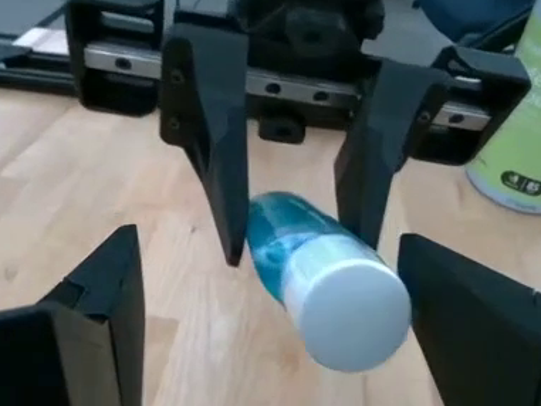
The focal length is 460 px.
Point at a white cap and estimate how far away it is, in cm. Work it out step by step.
Location: (347, 294)
Edges: (315, 238), (378, 364)
Span in pixels = sqrt((378 - 315)^2 + (364 - 238)^2) = 141 px
Real span: about 2.8 cm
Distance = focal length * real span / span in pixels = 460 * 2.8 / 141 = 9.1 cm
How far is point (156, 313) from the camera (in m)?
0.07
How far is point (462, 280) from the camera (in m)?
0.08
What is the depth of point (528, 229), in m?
0.46
